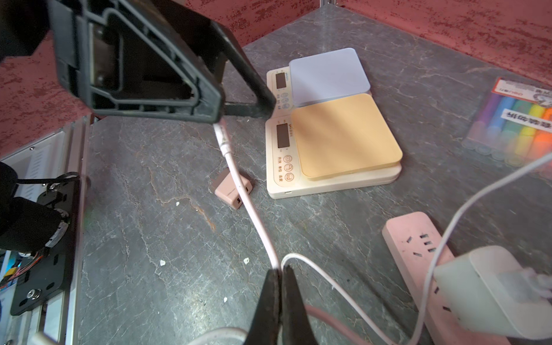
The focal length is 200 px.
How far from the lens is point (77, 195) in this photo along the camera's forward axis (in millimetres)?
353

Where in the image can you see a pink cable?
(249, 205)

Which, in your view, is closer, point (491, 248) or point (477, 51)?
point (491, 248)

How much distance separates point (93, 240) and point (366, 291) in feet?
1.26

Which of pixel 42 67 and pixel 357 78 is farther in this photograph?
pixel 42 67

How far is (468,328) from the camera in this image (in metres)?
0.15

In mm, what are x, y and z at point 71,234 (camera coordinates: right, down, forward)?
(-319, 90, 307)

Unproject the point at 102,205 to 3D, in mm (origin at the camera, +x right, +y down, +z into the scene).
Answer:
(-295, 53, 333)

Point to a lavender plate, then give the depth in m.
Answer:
[330,74], 0.348 m

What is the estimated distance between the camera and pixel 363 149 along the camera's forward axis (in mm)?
255

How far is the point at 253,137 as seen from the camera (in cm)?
34.9

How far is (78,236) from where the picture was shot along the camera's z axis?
0.31 m

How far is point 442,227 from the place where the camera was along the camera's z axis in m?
0.23

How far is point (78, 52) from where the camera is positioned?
10.4 cm

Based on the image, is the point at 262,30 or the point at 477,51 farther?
the point at 262,30

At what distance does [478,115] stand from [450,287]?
9.47 inches

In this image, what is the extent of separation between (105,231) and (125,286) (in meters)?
0.10

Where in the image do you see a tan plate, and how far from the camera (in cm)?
(341, 138), 27.1 cm

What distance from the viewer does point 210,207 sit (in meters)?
0.29

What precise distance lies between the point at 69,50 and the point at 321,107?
27.5 centimetres
